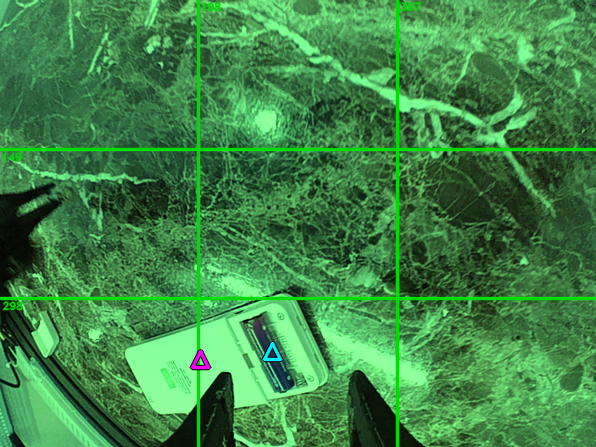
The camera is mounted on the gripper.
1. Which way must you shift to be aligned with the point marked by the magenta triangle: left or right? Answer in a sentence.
The point marked by the magenta triangle is positioned to the gripper's left.
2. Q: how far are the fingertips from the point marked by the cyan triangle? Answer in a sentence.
The gap from the gripper tips to the point marked by the cyan triangle is around 6.3 centimeters.
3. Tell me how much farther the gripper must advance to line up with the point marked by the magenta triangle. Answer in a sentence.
The remaining forward travel before the fingers are even with the point marked by the magenta triangle is 5.5 centimeters.
